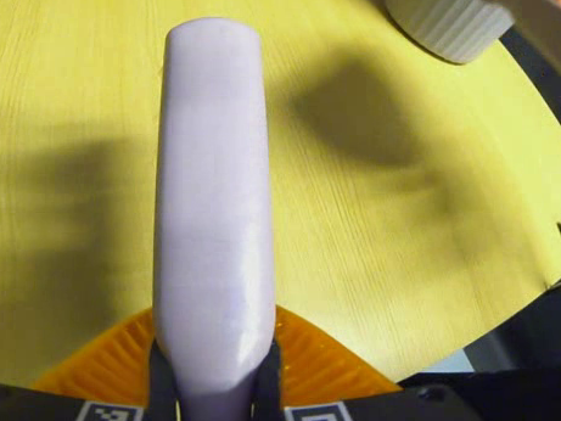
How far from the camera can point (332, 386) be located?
3.97 inches

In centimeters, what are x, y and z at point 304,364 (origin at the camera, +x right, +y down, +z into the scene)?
(0.9, 5.4, 11.2)

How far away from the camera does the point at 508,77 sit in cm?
54.3

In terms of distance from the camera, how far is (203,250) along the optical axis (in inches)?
4.49

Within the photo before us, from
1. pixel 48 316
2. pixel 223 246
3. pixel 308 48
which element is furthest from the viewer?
pixel 308 48

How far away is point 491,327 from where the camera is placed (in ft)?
1.045

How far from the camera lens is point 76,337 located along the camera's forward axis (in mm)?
197

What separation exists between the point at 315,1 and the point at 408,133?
226 mm

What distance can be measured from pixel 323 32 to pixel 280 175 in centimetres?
22.6

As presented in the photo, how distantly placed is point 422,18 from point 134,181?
0.417 meters

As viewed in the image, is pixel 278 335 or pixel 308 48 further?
pixel 308 48

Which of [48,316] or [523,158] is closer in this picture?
[48,316]

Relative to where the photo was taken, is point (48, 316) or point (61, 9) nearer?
point (48, 316)

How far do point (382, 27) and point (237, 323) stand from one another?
0.480m

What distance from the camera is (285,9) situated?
0.391m

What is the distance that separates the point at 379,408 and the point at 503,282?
1.093 feet

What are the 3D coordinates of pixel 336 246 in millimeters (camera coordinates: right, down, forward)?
(42, 31, 289)

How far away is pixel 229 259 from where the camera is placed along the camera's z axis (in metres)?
0.115

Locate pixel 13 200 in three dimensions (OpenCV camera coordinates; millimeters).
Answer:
(-168, 0, 208)

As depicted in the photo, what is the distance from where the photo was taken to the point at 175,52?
0.421ft

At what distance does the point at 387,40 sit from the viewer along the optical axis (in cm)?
43.8

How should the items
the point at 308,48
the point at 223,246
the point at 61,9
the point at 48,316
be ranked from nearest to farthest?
the point at 223,246
the point at 48,316
the point at 61,9
the point at 308,48

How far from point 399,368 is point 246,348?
0.694ft
